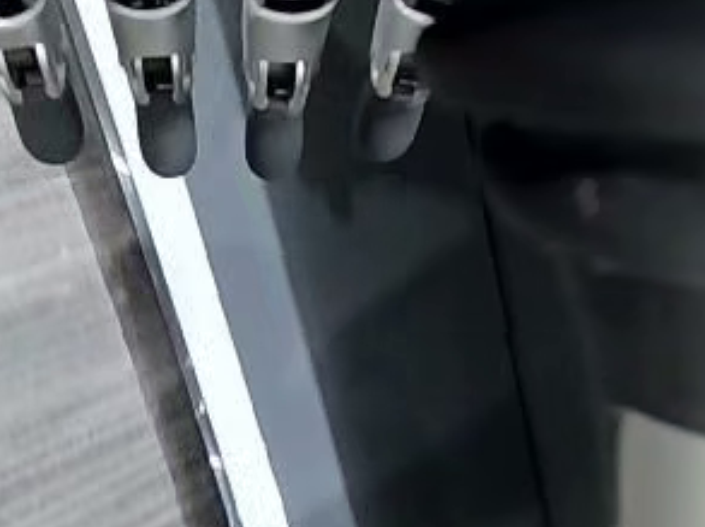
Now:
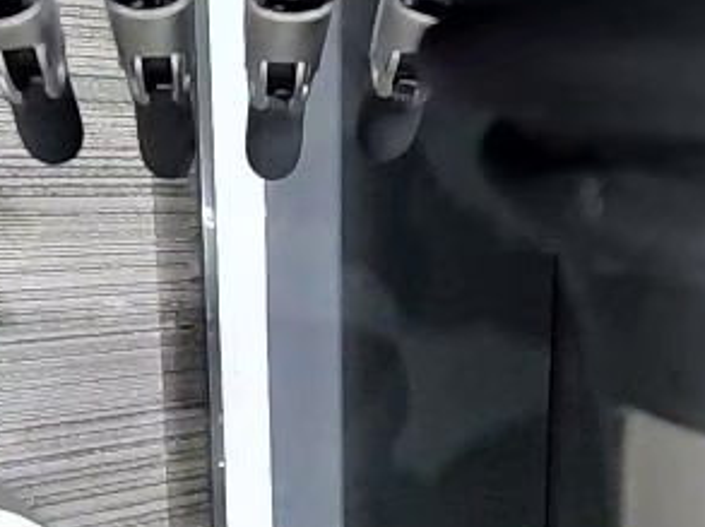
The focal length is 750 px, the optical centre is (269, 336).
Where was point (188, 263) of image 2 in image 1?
[121, 230]
